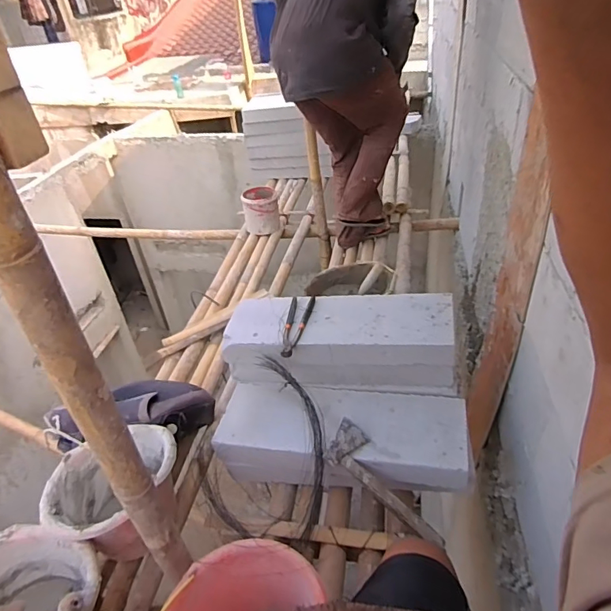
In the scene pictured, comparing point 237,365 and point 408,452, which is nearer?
point 408,452

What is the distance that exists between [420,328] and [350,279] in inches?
20.47

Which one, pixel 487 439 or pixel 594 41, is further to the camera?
pixel 487 439

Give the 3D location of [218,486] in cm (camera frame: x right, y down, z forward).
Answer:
(-22.0, 45.5, 112.8)

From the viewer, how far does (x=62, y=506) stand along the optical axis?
1.01 m

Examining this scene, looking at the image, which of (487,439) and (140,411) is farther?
(487,439)

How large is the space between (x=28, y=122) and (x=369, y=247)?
5.640ft

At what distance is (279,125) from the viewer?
2751mm

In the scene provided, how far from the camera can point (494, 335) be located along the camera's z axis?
4.282ft

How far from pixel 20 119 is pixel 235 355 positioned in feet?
2.69

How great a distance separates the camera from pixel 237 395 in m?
1.19

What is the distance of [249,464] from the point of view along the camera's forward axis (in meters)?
1.11

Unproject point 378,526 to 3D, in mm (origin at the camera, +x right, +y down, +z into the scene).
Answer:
(174, 522, 1058)

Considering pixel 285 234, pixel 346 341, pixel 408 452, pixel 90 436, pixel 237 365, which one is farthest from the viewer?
pixel 285 234

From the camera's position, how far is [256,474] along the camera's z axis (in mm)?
1115

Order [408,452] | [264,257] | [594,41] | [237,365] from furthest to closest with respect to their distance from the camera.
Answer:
[264,257] → [237,365] → [408,452] → [594,41]

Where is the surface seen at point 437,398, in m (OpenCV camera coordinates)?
(0.329, 0.231, 1.117)

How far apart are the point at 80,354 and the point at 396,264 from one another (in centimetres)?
155.9

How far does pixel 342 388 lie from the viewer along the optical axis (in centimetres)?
119.1

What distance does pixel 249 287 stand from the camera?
1967 mm

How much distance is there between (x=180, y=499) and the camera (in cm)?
115.1

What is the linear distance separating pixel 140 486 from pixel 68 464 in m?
0.44

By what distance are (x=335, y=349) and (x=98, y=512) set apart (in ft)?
2.37
